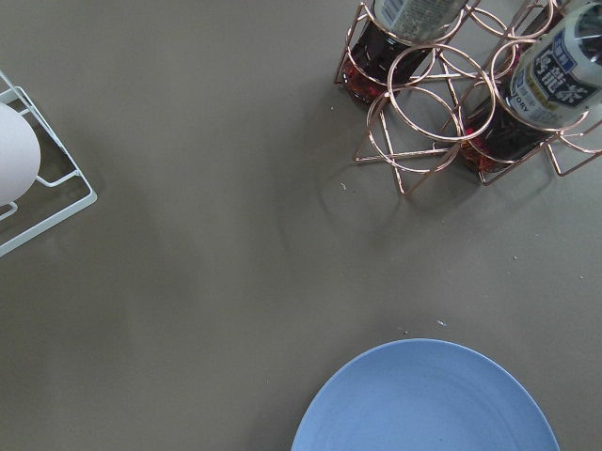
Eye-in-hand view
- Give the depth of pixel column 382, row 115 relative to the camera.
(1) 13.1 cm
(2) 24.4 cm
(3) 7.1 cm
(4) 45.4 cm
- (4) 45.4 cm
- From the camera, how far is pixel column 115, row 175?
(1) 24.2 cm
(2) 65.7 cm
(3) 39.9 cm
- (3) 39.9 cm
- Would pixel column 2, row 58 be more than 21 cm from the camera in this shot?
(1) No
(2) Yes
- (2) Yes
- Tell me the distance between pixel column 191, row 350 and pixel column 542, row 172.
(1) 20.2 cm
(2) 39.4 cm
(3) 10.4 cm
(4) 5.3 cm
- (2) 39.4 cm
